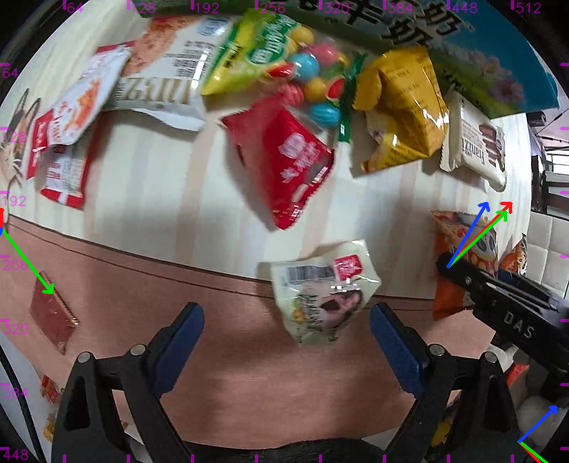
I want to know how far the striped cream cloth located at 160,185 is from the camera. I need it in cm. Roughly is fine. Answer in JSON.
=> {"estimate_cm": 10}
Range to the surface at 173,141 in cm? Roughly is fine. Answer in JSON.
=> {"estimate_cm": 10}
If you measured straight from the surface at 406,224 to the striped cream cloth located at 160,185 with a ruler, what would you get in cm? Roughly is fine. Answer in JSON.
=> {"estimate_cm": 15}
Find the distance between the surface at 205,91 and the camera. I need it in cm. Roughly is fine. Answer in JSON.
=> {"estimate_cm": 9}
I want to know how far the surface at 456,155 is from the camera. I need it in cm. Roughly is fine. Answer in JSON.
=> {"estimate_cm": 13}
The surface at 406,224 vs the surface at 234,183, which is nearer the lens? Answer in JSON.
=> {"estimate": "surface at 234,183"}
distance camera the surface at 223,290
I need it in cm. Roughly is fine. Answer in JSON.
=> {"estimate_cm": 12}
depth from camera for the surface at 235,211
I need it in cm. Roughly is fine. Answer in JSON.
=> {"estimate_cm": 11}
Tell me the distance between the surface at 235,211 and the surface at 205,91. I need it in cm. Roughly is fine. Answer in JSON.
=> {"estimate_cm": 7}
